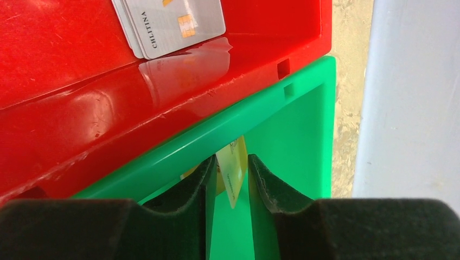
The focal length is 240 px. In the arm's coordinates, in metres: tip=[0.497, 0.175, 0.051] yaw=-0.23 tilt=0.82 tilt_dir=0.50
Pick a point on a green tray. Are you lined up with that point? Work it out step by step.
Green tray: at (283, 117)
Spot straight below the gripper: (202, 140)
Offset right in the image ≈ 0.024 m
Offset up in the image ≈ 0.027 m
Image right, in the arm's axes = (cos(yaw), sin(yaw)) = (cos(-0.23), sin(-0.23)) = (0.974, -0.228)
Image up, in the arm's axes = (-sin(yaw), cos(yaw)) = (0.228, 0.974)
Move = offset right × image right + offset up × image up = 0.024 × (0.974, -0.228) + 0.027 × (0.228, 0.974) = (0.030, 0.021) m
New position = tip + move = (0.497, 0.175) + (0.030, 0.021) = (0.527, 0.196) m
Distance to move = √(0.030² + 0.021²) = 0.037 m
Lined up (within 0.02 m)? 0.037 ≥ 0.02, so no
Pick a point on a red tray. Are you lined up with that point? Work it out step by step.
Red tray: at (68, 101)
Spot straight below the gripper: (202, 140)
Offset right in the image ≈ -0.075 m
Offset up in the image ≈ 0.046 m
Image right, in the arm's axes = (cos(yaw), sin(yaw)) = (cos(-0.23), sin(-0.23)) = (0.974, -0.228)
Image up, in the arm's axes = (-sin(yaw), cos(yaw)) = (0.228, 0.974)
Move = offset right × image right + offset up × image up = -0.075 × (0.974, -0.228) + 0.046 × (0.228, 0.974) = (-0.063, 0.062) m
New position = tip + move = (0.497, 0.175) + (-0.063, 0.062) = (0.434, 0.237) m
Distance to move = √((-0.063)² + 0.062²) = 0.088 m
Lined up (within 0.02 m)? 0.088 ≥ 0.02, so no
